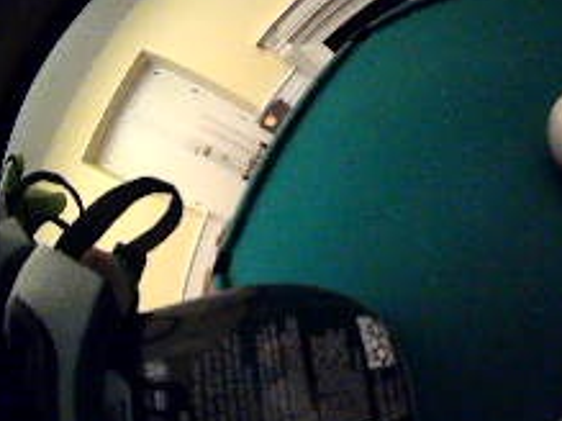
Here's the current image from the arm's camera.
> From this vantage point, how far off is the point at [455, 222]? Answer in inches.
About 3.8in
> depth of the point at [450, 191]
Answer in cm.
About 10.7cm
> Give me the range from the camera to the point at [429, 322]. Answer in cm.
About 8.2cm
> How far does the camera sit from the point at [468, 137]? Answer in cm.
About 10.5cm
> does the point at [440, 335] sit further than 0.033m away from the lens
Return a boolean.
True
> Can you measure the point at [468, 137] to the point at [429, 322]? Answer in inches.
About 5.7in
